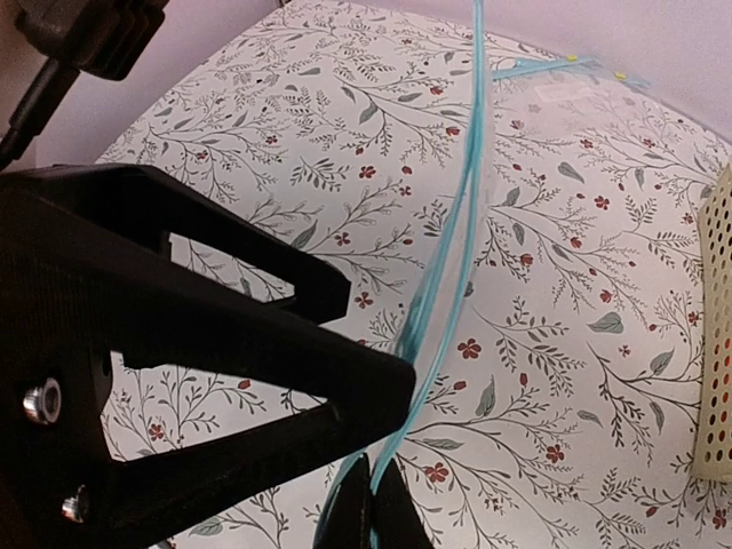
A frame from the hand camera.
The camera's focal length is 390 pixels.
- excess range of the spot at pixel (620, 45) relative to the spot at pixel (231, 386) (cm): 9.2
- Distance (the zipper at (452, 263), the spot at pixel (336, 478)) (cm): 19.2
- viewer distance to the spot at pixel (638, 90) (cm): 40.0
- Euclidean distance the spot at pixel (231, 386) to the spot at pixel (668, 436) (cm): 35.9
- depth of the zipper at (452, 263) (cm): 31.8
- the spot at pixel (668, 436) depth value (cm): 22.7
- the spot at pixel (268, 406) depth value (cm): 28.6
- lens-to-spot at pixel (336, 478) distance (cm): 25.5
